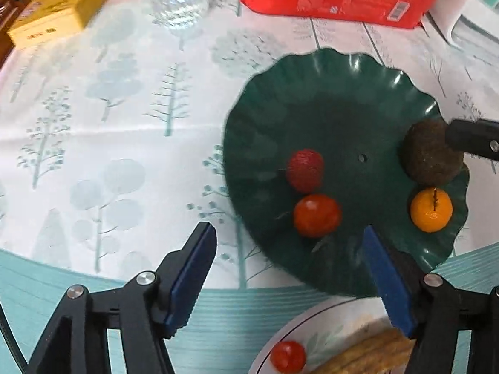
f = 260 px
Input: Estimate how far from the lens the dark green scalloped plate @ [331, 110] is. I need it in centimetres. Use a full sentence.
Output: From the viewpoint of this photo, the dark green scalloped plate @ [331, 110] is 25.2 cm away.
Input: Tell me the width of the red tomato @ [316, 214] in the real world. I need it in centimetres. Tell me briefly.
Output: Measured across, the red tomato @ [316, 214] comes to 3.6 cm.
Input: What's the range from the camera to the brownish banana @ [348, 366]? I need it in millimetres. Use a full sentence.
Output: Relative to the camera, the brownish banana @ [348, 366] sits at a depth of 142 mm.
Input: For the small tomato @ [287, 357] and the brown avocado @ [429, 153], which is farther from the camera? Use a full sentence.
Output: From the camera's viewpoint, the farther of the small tomato @ [287, 357] and the brown avocado @ [429, 153] is the brown avocado.
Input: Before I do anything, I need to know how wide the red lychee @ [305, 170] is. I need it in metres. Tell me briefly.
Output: The true width of the red lychee @ [305, 170] is 0.028 m.
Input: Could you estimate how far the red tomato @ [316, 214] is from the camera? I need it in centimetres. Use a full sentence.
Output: The camera is separated from the red tomato @ [316, 214] by 18.5 cm.
